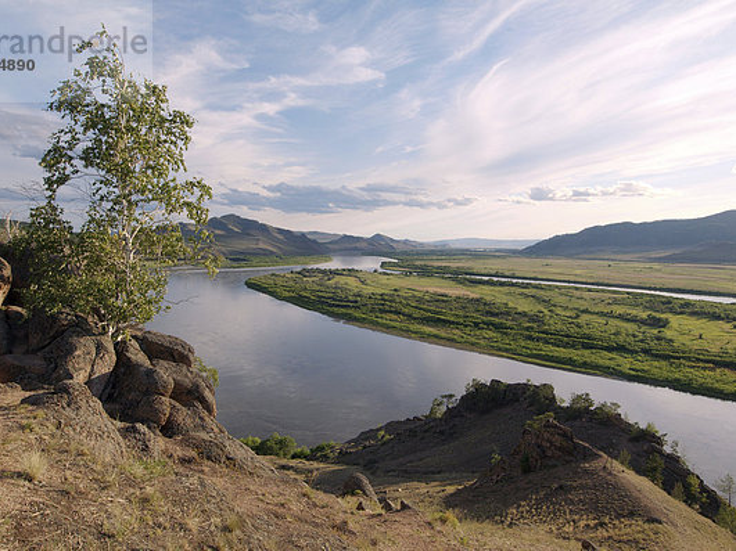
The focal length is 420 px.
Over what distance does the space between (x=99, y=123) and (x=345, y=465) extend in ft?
80.6

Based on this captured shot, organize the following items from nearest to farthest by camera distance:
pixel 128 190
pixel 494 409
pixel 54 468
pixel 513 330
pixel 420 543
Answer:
pixel 54 468 < pixel 420 543 < pixel 128 190 < pixel 494 409 < pixel 513 330

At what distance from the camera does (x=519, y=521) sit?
18063 mm

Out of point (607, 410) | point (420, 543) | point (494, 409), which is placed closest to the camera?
point (420, 543)

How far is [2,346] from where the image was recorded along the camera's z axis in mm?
15181

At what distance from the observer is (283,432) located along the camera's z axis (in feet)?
119

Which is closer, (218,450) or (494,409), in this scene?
(218,450)

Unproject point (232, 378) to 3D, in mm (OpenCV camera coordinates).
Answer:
(-15009, 11411, 46049)

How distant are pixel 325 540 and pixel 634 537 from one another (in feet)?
45.0

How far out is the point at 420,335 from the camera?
69.7 m

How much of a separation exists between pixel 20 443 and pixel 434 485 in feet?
68.7

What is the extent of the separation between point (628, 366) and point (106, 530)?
203 ft

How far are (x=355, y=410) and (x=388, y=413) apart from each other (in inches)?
129

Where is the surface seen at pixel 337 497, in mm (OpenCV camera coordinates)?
(-1177, 8514, 16052)

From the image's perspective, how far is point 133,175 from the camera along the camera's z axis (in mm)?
14504

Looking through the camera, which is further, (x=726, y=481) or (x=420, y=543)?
(x=726, y=481)

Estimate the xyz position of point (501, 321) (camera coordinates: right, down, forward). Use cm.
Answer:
(2405, 845, 7673)

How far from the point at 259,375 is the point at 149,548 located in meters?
42.2

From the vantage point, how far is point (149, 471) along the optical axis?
9.94 metres

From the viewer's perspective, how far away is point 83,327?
15.7 meters

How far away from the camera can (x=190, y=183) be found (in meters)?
15.7

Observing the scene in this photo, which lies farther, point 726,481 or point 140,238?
point 726,481

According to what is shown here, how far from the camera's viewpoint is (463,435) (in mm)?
32728
